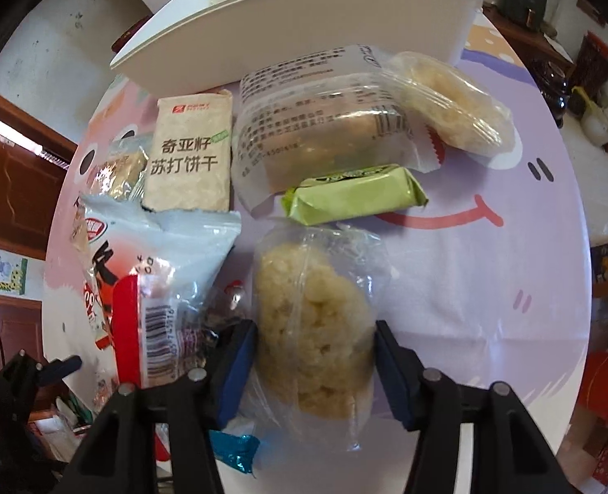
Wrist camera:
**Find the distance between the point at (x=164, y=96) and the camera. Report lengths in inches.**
Maybe 7.7 inches.

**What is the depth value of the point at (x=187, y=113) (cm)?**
Its depth is about 14.3 centimeters.

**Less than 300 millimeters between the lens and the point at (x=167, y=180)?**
Yes.

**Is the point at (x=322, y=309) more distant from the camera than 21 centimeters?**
No.

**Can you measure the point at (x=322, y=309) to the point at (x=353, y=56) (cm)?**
Roughly 13.9 centimeters.

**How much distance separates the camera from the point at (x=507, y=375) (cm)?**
Depth: 9.5 centimeters.

